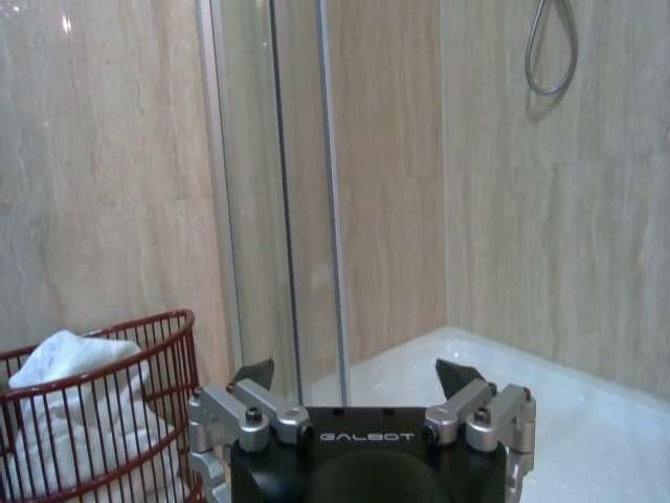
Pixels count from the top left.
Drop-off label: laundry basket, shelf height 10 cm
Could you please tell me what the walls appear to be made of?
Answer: Beige stone or tile
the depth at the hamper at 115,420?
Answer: approximately 0.562 metres
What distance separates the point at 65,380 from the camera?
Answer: approximately 0.509 metres
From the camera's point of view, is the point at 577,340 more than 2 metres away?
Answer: no
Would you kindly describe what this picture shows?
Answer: A robot gripper is in a bathroom with beige walls, a glass shower screen, a white tub or shower base, and a reddish-brown basket holding white fabric.
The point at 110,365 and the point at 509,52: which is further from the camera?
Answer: the point at 509,52
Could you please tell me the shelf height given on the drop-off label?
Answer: The shelf height given on the label is 10 cm.
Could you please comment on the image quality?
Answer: Slightly soft and grainy
